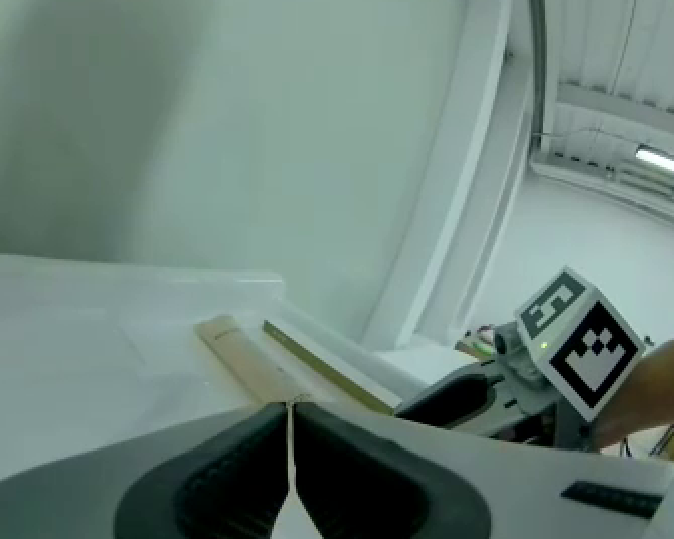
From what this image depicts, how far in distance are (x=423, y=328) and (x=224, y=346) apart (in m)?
1.924

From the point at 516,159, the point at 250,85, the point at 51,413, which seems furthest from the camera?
the point at 516,159

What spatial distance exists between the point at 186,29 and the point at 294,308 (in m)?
0.451

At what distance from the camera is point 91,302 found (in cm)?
23.2

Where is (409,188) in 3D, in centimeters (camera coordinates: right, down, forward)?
(29.0, -31.9, 117.9)

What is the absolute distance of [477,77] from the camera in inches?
42.08

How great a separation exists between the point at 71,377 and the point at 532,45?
8.945 feet

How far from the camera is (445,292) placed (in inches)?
80.15

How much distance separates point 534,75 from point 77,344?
318.7cm

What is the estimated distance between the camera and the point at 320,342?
414mm

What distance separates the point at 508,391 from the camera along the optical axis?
0.213m

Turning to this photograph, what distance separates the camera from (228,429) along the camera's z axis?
0.266 feet

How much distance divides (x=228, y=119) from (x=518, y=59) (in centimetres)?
242.6

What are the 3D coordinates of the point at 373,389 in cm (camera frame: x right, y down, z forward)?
(4.2, 13.1, 32.6)

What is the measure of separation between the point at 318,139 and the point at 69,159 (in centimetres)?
50.4

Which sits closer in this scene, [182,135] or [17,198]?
[17,198]

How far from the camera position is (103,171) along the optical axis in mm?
314

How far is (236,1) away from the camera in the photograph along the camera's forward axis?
0.362 m

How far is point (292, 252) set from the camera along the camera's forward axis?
2.397ft

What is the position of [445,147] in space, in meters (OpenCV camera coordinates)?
(0.436, -0.471, 1.135)

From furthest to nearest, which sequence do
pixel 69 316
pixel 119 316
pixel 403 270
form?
pixel 403 270, pixel 119 316, pixel 69 316

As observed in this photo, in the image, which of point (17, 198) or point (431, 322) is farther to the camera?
point (431, 322)

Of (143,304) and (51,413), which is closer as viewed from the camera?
(51,413)
